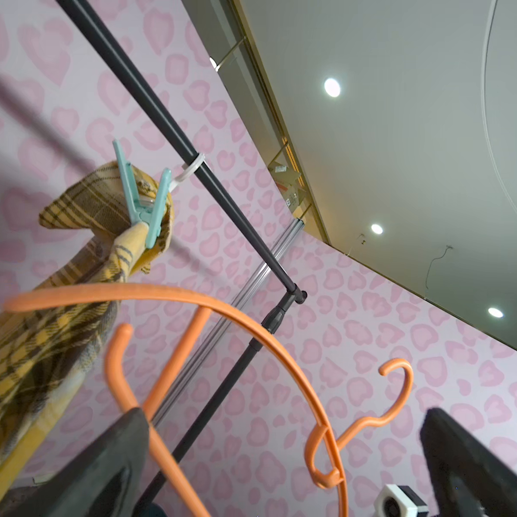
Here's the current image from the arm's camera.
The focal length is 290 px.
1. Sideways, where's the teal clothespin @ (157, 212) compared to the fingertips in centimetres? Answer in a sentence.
The arm's lateral step to align the jaws with the teal clothespin @ (157, 212) is 9.2 centimetres left.
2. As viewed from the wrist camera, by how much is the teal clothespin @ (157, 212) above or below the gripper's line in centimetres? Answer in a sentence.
In the gripper frame, the teal clothespin @ (157, 212)'s up/down displacement from the approach line is 2.1 centimetres up.
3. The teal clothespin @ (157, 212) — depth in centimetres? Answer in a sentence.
In this image, the depth of the teal clothespin @ (157, 212) is roughly 20.9 centimetres.
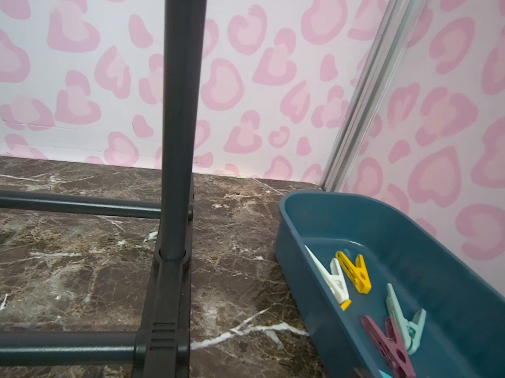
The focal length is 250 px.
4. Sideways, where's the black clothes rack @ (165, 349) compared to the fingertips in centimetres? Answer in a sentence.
The arm's lateral step to align the jaws with the black clothes rack @ (165, 349) is 4.0 centimetres left.
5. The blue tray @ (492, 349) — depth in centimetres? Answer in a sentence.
In this image, the depth of the blue tray @ (492, 349) is roughly 21.1 centimetres.
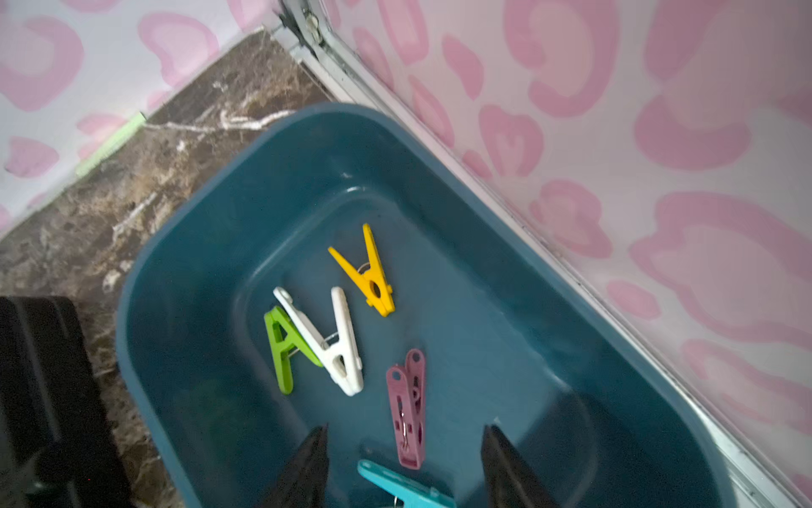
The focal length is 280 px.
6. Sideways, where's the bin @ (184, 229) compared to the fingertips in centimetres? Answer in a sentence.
The arm's lateral step to align the jaws with the bin @ (184, 229) is 11.2 centimetres left.
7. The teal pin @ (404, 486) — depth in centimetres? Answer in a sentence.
In this image, the depth of the teal pin @ (404, 486) is roughly 14.8 centimetres.
